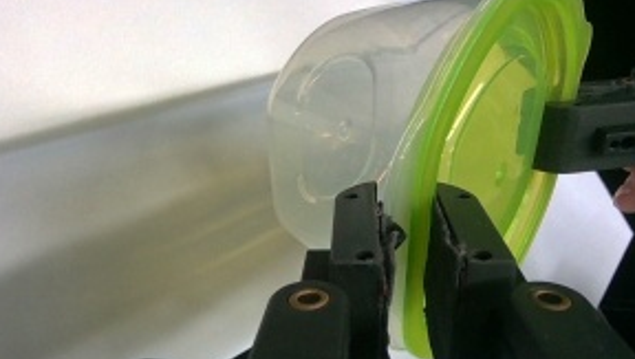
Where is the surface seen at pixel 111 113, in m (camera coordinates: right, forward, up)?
(-0.081, 0.196, 0.026)

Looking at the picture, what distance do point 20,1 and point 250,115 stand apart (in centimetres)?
10.3

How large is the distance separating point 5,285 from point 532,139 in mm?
186

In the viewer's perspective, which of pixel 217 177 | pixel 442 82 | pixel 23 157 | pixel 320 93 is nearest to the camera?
pixel 442 82

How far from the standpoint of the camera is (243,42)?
0.827 ft

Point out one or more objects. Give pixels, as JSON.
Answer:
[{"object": "clear container", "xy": [353, 120]}]

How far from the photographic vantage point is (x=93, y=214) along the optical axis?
0.188 m

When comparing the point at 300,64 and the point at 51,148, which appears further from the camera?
the point at 51,148

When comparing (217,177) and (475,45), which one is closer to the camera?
(475,45)

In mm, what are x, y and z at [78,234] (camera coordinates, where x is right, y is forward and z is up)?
(-88, 181, -21)

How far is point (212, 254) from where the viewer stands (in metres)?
0.207

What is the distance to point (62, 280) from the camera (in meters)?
0.172

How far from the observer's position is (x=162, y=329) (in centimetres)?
18.2

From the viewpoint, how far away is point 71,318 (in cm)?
16.8

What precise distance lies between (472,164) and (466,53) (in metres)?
0.067

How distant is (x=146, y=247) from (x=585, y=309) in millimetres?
166

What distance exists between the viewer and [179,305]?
0.189 meters

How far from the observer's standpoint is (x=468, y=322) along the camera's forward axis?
7.2 cm
